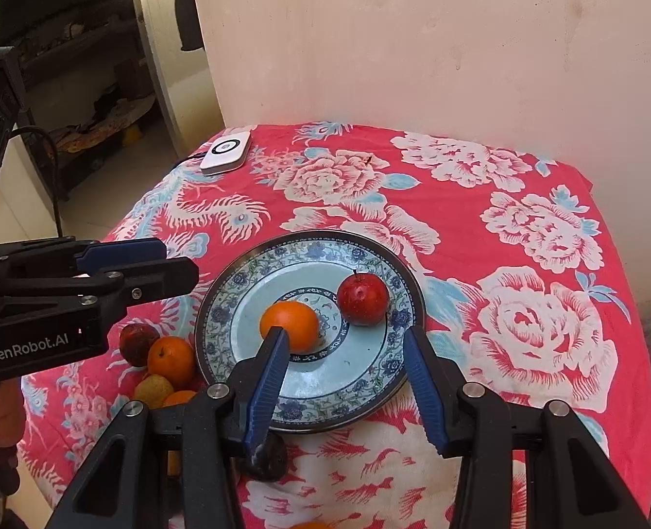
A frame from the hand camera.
The depth at the red apple at pixel (363, 299) is 16.7cm.
The estimated depth of the blue patterned plate at pixel (231, 314) from the camera is 20.3cm.
Pixel (115, 200) has a depth from the camera of 161.1cm.
Between pixel (192, 173) and pixel (406, 386), the nearer to the camera turns out to be pixel (406, 386).
